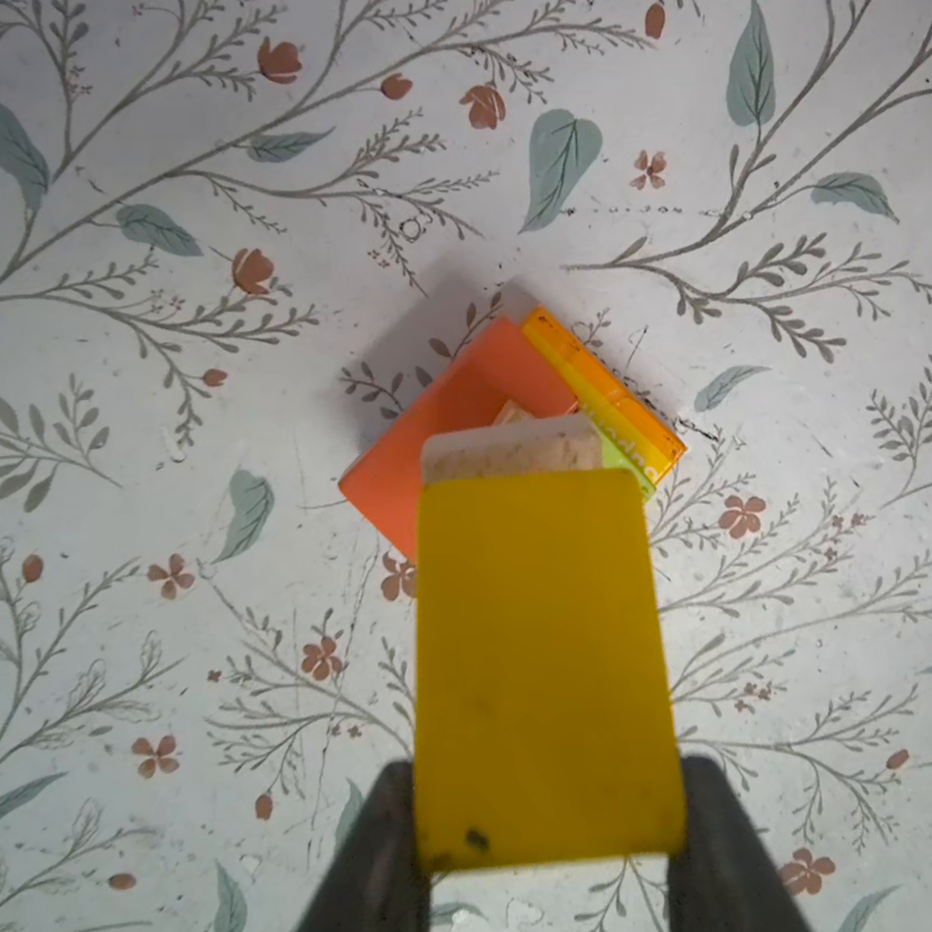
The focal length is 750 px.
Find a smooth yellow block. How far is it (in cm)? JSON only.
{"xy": [548, 746], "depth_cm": 8.3}
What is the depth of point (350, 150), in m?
0.209
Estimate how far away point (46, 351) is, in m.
0.210
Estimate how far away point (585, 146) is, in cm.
21.4
